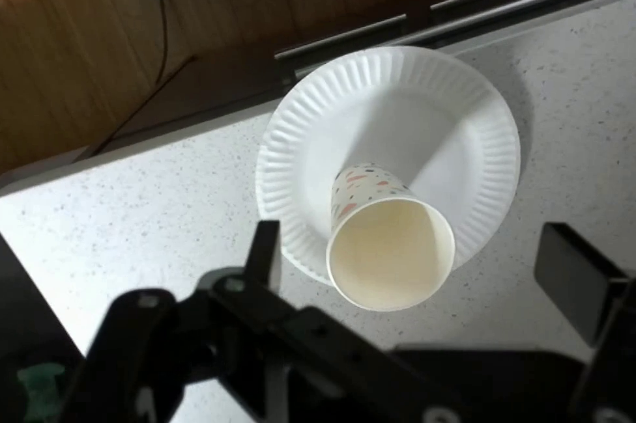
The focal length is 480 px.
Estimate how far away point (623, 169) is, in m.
0.43
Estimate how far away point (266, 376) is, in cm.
9.6
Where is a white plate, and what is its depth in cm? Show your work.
Location: (395, 108)
Edge pixels: (255, 178), (519, 144)
Size in pixels = sqrt((519 - 255)^2 + (178 - 144)^2) = 266 px
Real size ≈ 23.0 cm
Depth = focal length * real size / size in pixels = 480 * 23.0 / 266 = 41.5 cm
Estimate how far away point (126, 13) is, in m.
1.20
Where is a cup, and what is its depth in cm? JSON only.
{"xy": [391, 236], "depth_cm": 36.2}
